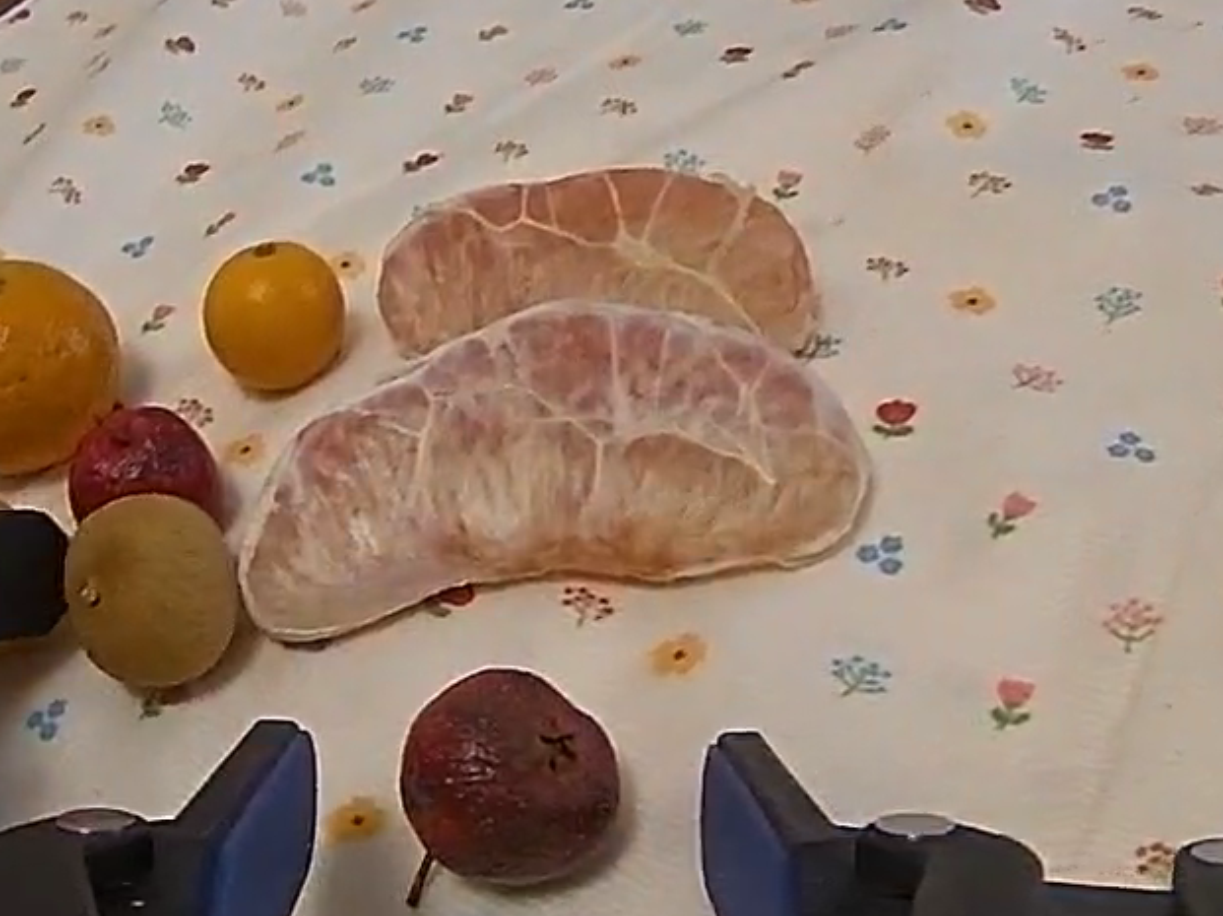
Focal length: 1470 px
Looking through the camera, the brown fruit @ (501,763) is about 16.1 centimetres away.
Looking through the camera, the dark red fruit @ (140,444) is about 22.3 centimetres away.
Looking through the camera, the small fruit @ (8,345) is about 23.7 centimetres away.
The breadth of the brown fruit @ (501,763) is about 2.5 centimetres.
